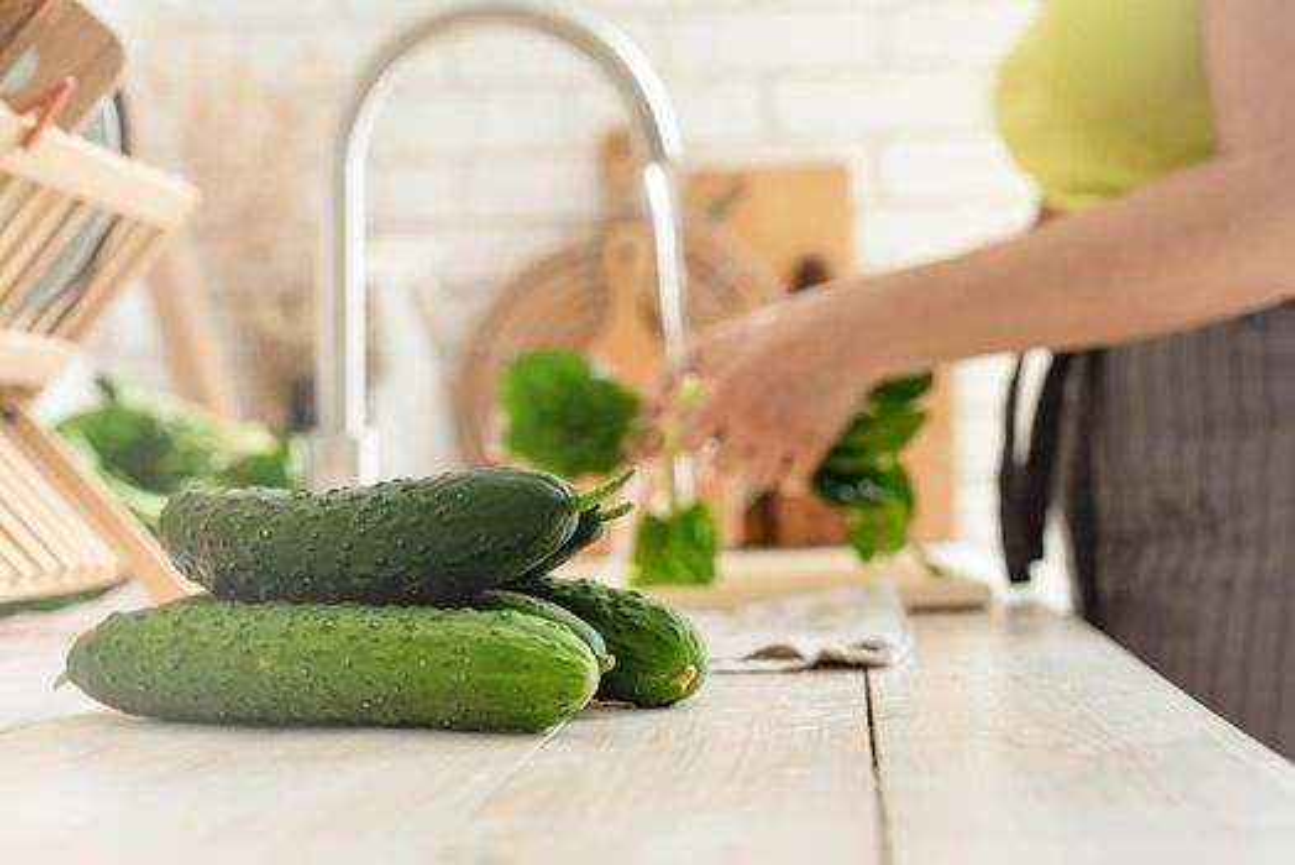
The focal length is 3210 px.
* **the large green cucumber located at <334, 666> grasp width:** 1.2 in.
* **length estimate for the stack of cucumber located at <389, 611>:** 6.7 in.
